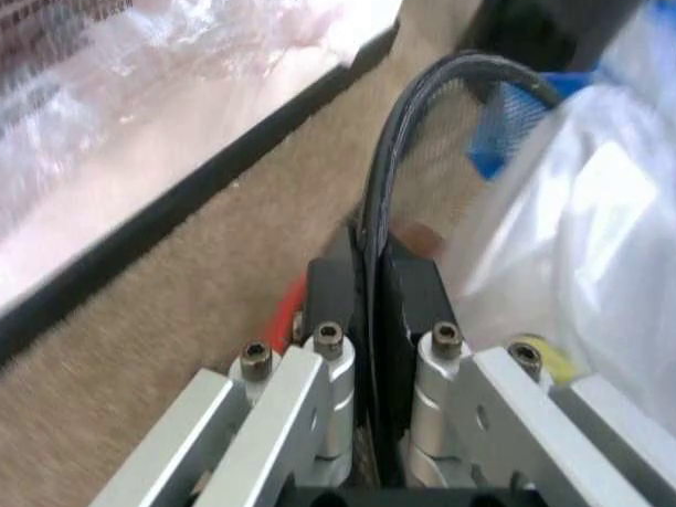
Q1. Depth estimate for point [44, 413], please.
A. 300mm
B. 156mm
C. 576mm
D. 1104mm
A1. A.

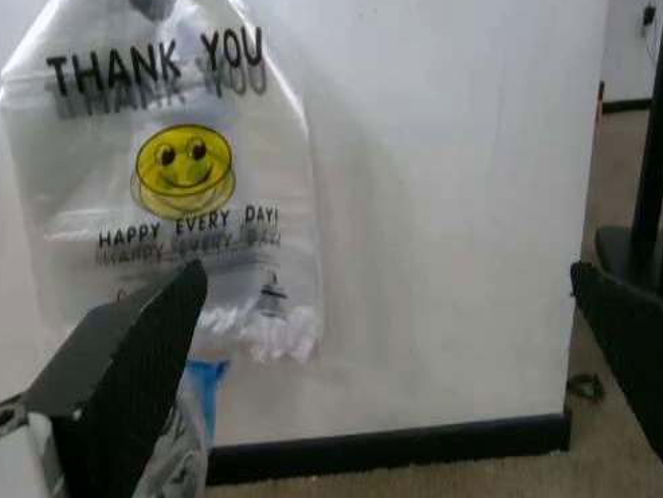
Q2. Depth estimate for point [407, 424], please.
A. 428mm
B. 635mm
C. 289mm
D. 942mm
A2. B.

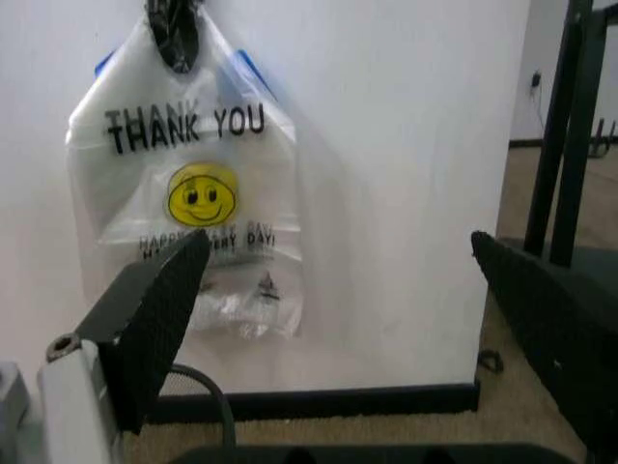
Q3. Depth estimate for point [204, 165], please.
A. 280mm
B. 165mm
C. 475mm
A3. C.

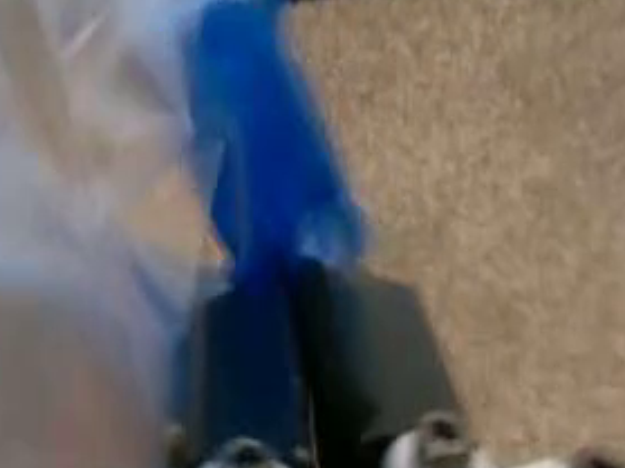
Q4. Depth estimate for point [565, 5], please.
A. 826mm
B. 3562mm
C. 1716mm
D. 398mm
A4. D.

